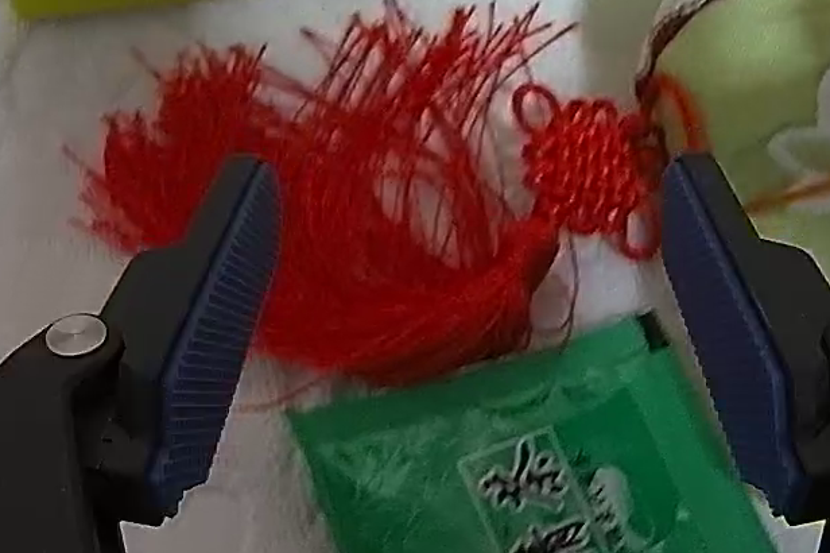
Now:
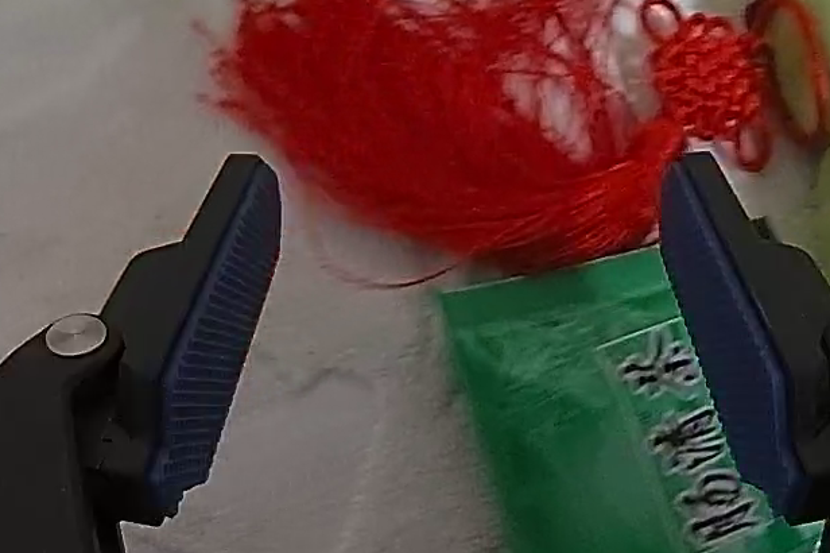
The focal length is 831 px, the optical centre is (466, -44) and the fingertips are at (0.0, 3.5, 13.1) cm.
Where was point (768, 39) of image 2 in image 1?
[656, 119]
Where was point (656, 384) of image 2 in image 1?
[519, 497]
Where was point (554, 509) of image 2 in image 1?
out of view
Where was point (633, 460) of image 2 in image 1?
out of view
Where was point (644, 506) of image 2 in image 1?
out of view
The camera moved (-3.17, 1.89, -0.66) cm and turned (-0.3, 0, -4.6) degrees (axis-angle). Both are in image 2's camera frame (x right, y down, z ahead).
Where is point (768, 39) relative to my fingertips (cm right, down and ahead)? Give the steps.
Match in image 1: (656, 119)
Lens distortion: too large to triangulate
Depth by eye ≈ 18.5 cm
Right of the camera ≈ 7.1 cm
Down from the camera ≈ 2.0 cm
From the fingertips = (right, down, depth) − fingertips = (7.1, 2.0, 18.5) − (0.0, 3.5, 13.1) = (7.1, -1.5, 5.4) cm
Is that point where the fingertips would close? no
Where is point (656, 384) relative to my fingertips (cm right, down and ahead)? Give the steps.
Match in image 1: (519, 497)
Lens distortion: too large to triangulate
Depth by eye ≈ 12.8 cm
Right of the camera ≈ 3.3 cm
Down from the camera ≈ 7.4 cm
From the fingertips = (right, down, depth) − fingertips = (3.3, 7.4, 12.8) − (0.0, 3.5, 13.1) = (3.3, 3.9, -0.3) cm
Is that point where the fingertips would close? no
